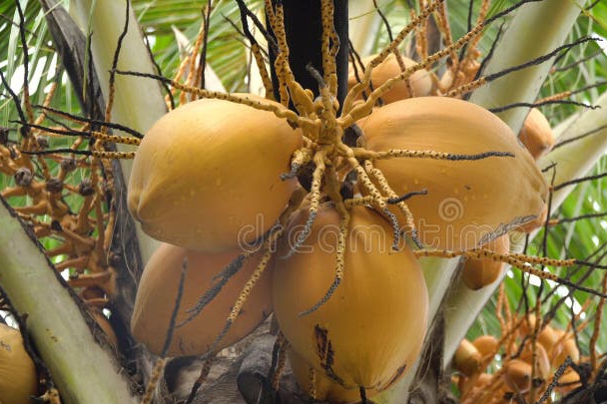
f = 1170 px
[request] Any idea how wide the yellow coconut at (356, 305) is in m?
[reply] 0.17 m
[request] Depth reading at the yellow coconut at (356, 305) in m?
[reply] 1.27 m
